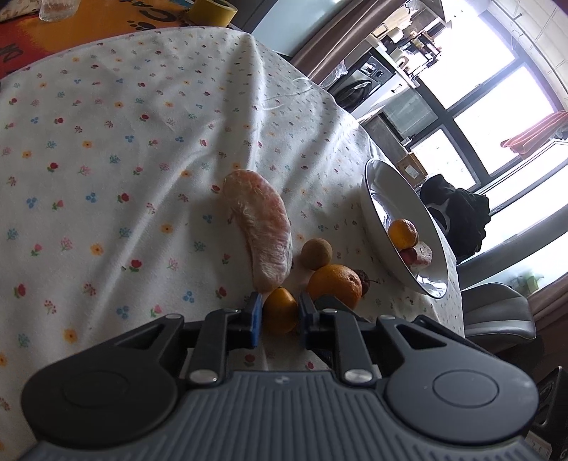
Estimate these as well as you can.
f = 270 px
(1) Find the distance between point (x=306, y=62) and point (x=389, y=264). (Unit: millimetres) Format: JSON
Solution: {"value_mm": 1118}
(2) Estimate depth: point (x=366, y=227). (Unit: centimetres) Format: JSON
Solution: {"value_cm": 29.0}
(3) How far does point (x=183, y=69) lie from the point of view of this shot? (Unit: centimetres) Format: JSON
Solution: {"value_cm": 23.8}
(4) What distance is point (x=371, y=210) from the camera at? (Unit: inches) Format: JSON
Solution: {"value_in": 10.4}
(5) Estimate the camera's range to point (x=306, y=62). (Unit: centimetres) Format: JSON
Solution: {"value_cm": 102.1}
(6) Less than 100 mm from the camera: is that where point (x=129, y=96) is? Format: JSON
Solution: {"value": false}
